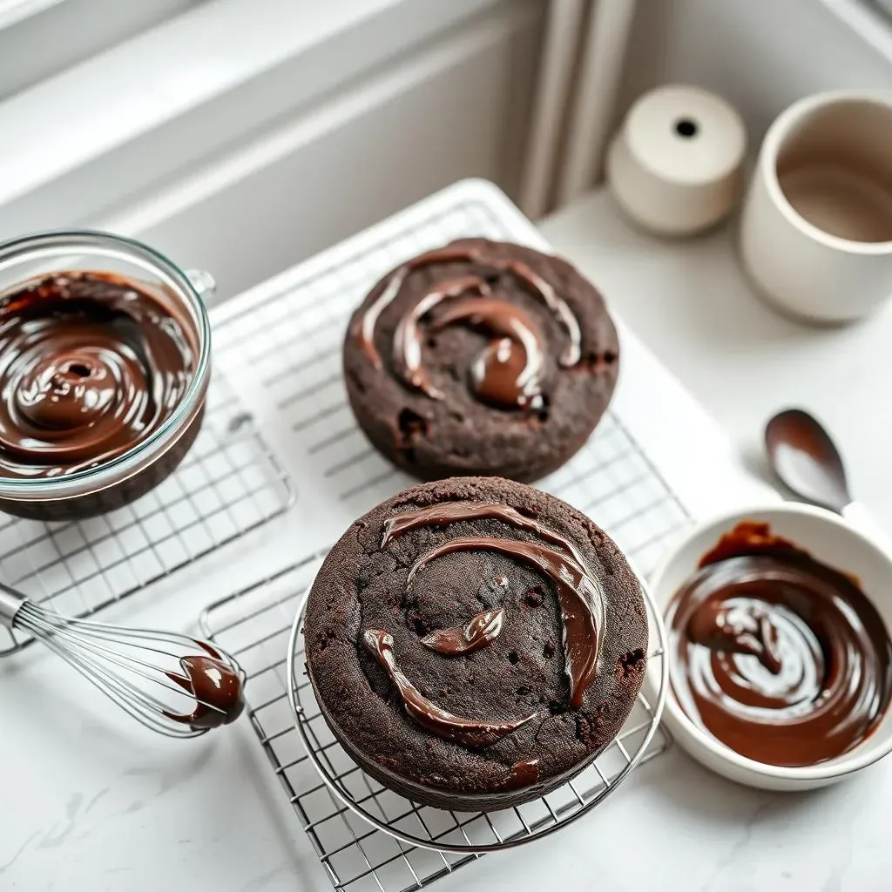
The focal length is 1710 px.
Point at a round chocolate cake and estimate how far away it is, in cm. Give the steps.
Location: (475, 643)
Opposite edges: (306, 645), (645, 640)
Size in the image = sqrt((645 - 306)^2 + (645 - 640)^2) = 339 px
Actual size: about 16.0 cm
Depth = focal length * actual size / size in the image = 1710 * 16.0 / 339 = 80.7 cm
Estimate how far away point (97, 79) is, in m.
0.97
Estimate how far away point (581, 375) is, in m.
0.92
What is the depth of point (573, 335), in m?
0.93
